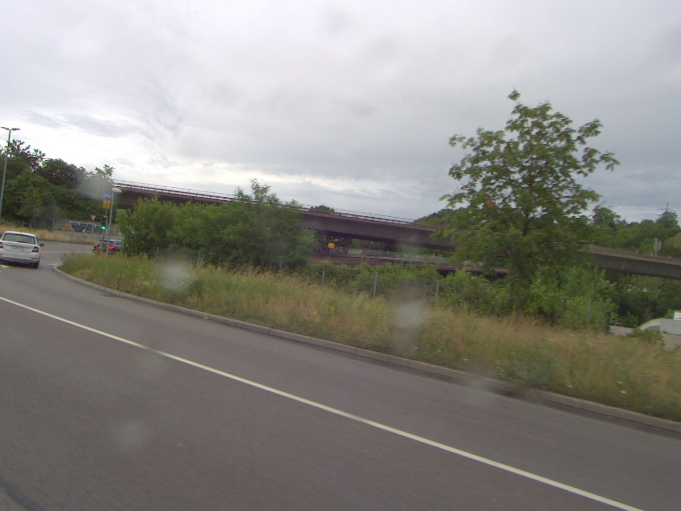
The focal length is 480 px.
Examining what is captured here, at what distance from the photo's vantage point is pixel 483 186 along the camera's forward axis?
1251 centimetres

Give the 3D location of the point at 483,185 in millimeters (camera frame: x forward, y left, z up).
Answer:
(12825, -3777, 1787)

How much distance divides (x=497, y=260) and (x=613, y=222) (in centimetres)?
272

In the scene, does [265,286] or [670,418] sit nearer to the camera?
[670,418]

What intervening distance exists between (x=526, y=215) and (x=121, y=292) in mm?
11770

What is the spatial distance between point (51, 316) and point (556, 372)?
8.94 meters

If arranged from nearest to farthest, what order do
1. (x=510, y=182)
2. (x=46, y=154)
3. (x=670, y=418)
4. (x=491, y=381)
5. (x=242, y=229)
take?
(x=670, y=418) < (x=491, y=381) < (x=510, y=182) < (x=242, y=229) < (x=46, y=154)

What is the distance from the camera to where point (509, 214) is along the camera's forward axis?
11052 millimetres

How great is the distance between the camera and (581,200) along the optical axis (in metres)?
9.91

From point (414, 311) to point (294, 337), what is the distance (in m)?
4.00

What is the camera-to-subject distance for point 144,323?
9.46 metres

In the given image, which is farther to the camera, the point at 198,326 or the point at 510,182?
the point at 510,182

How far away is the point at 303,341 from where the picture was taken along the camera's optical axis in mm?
10004

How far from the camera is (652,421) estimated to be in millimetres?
6826

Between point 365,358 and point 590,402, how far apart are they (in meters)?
3.75

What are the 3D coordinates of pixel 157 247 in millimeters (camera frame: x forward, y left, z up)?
(30618, 11935, 472)

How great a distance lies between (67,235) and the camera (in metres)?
54.1

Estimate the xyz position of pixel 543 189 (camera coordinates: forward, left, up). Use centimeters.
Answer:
(1177, -490, 151)

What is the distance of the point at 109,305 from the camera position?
1149 cm

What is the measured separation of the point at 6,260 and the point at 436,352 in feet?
61.8

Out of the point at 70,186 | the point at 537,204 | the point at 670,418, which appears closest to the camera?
the point at 670,418

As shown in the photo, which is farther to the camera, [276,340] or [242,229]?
[242,229]

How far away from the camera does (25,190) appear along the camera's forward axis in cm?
5780
